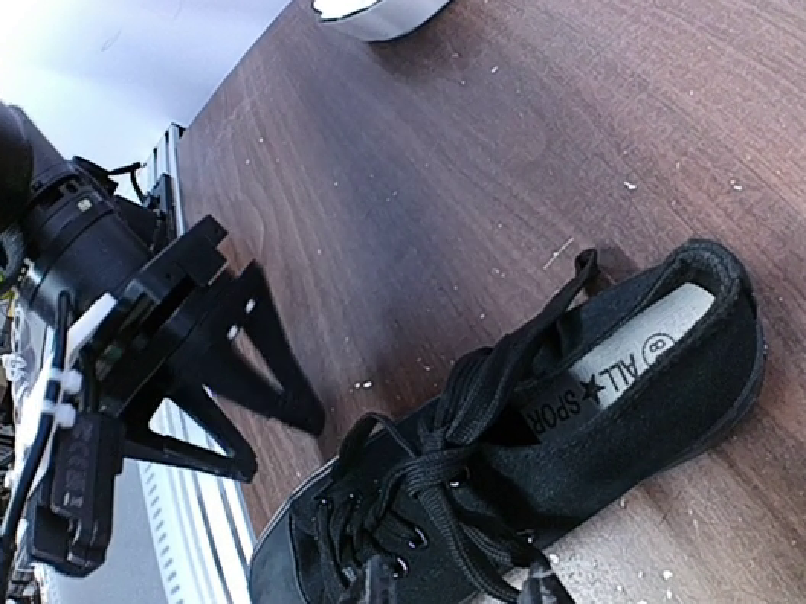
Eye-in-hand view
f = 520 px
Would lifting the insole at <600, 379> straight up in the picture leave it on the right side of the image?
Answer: Yes.
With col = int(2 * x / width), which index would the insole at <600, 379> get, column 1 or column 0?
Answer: Column 1.
